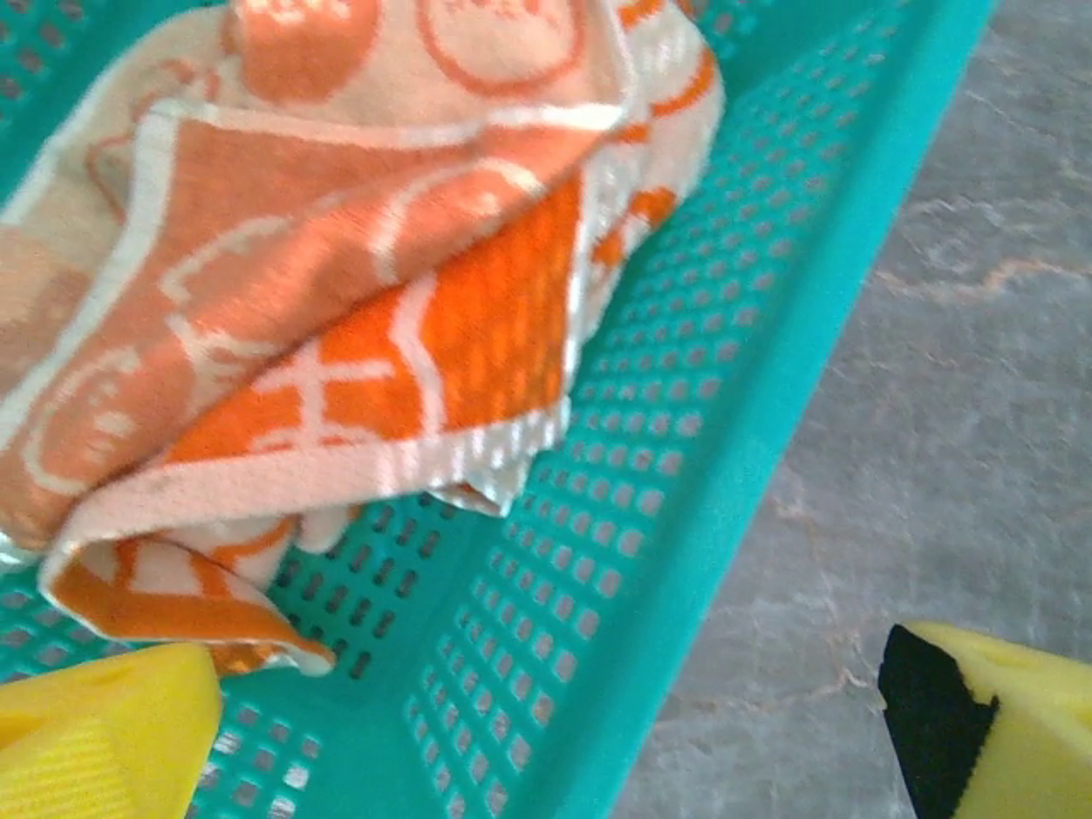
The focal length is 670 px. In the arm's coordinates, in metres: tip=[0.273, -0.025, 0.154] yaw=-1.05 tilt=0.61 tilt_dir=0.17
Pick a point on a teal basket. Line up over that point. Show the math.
Teal basket: at (514, 649)
Where the gripper would land: (456, 561)
Offset right in the image ≈ 0.011 m
Offset up in the image ≈ -0.018 m
Image right, in the arm's axes = (cos(yaw), sin(yaw)) = (cos(-1.05), sin(-1.05)) = (0.498, -0.867)
Image up, in the arm's axes = (-sin(yaw), cos(yaw)) = (0.867, 0.498)
Move = offset right × image right + offset up × image up = 0.011 × (0.498, -0.867) + (-0.018) × (0.867, 0.498) = (-0.010, -0.019) m
Target = tip + move = (0.273, -0.025) + (-0.010, -0.019) = (0.263, -0.044) m
Distance to move = √((-0.010)² + (-0.019)²) = 0.021 m
Lined up before the move (within 0.02 m)? 0.021 ≥ 0.02, so no
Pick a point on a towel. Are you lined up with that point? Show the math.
Towel: at (316, 246)
Where the gripper would land: (456, 561)
Offset right in the image ≈ -0.040 m
Offset up in the image ≈ 0.084 m
Image right, in the arm's axes = (cos(yaw), sin(yaw)) = (cos(-1.05), sin(-1.05)) = (0.498, -0.867)
Image up, in the arm's axes = (-sin(yaw), cos(yaw)) = (0.867, 0.498)
Move = offset right × image right + offset up × image up = -0.040 × (0.498, -0.867) + 0.084 × (0.867, 0.498) = (0.053, 0.077) m
Target = tip + move = (0.273, -0.025) + (0.053, 0.077) = (0.326, 0.052) m
Distance to move = √(0.053² + 0.077²) = 0.093 m
Lined up (within 0.02 m)? 0.093 ≥ 0.02, so no
